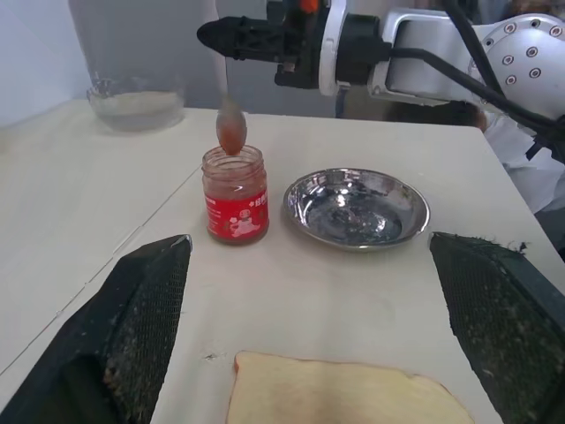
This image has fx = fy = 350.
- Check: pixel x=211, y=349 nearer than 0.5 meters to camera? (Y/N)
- Y.
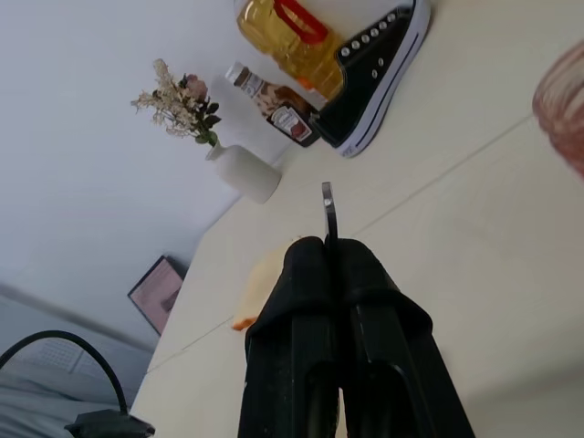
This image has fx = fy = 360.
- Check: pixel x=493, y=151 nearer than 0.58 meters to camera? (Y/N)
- Y.
